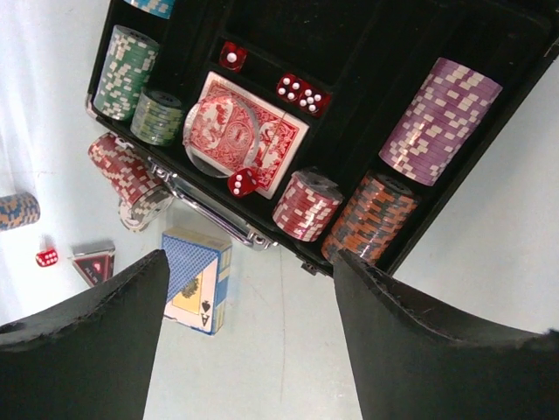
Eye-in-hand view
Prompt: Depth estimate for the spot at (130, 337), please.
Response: Around 10.1 centimetres.

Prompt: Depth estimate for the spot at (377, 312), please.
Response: Around 9.7 centimetres.

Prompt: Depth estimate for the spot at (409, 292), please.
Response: Around 9.9 centimetres.

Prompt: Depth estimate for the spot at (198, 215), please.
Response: Around 35.4 centimetres.

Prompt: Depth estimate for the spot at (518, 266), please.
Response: Around 27.2 centimetres.

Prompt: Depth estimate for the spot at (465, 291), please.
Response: Around 28.8 centimetres.

